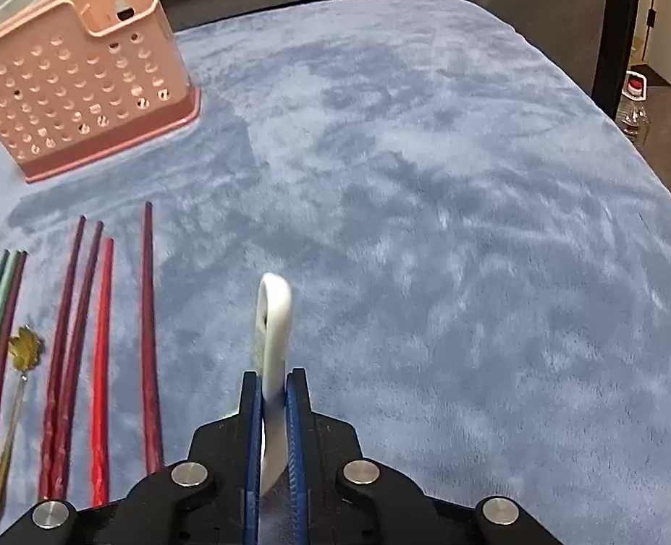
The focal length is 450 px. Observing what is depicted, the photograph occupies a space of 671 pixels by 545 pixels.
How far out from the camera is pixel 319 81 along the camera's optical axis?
344 millimetres

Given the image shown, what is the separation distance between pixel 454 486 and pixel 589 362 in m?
0.083

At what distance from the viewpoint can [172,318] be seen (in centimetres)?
22.6

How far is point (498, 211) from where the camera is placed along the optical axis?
0.235m

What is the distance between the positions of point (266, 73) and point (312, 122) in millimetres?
105

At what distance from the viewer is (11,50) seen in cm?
24.4

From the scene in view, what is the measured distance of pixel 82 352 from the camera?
0.720ft

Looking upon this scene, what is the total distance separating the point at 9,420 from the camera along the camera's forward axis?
19.6cm

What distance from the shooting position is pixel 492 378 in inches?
7.16

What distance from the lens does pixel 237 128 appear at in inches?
12.66

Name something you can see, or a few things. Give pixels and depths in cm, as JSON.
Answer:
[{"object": "white ceramic spoon", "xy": [273, 329], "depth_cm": 10.5}]

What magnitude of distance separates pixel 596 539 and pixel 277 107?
0.338m

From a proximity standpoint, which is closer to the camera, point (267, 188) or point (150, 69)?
point (267, 188)

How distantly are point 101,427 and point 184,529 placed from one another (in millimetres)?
158

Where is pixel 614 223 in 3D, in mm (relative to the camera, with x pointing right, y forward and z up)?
(161, 220, 27)

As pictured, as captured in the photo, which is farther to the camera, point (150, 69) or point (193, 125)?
point (193, 125)

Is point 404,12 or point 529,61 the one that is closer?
point 529,61

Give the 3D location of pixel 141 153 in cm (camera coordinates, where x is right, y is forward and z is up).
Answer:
(-15.5, 33.0, 9.8)
